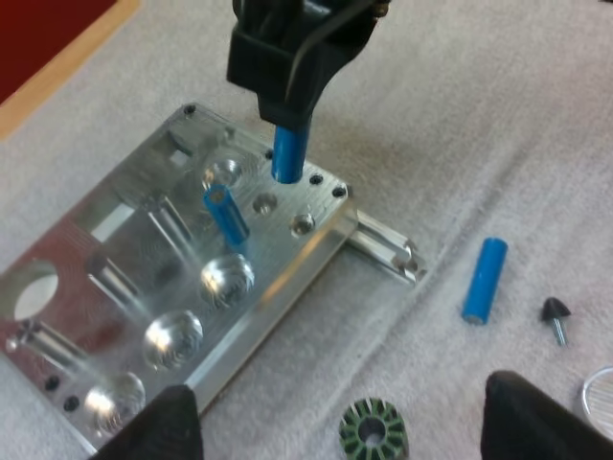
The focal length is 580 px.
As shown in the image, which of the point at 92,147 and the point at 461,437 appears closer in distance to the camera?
the point at 461,437

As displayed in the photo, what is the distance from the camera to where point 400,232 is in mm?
467

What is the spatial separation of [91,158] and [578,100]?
0.451 m

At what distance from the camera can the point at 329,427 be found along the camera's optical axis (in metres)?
0.396

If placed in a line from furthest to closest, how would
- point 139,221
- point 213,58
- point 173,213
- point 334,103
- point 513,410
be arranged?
point 213,58 → point 334,103 → point 139,221 → point 173,213 → point 513,410

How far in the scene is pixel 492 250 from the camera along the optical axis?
1.407 ft

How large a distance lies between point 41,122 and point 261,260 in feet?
1.151

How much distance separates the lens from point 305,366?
0.422 meters

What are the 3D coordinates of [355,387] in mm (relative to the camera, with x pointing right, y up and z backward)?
(26, -102, -407)

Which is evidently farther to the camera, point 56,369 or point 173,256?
point 173,256

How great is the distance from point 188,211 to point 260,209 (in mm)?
56

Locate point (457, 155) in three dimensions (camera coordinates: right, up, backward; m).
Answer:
(0.118, 0.072, -0.497)

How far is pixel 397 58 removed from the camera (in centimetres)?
56.9

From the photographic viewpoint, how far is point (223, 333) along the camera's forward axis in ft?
1.261

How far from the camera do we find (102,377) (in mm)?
382

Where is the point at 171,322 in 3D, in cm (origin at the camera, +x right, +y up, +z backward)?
(-9.9, -5.5, -39.5)

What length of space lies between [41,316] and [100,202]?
0.103 m

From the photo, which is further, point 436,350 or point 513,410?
point 436,350

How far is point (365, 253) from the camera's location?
44.9 cm

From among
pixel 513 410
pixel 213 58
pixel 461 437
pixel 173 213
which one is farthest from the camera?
pixel 213 58

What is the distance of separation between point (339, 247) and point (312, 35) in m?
0.284

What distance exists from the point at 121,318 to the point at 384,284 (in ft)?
0.630

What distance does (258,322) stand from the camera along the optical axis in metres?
0.401
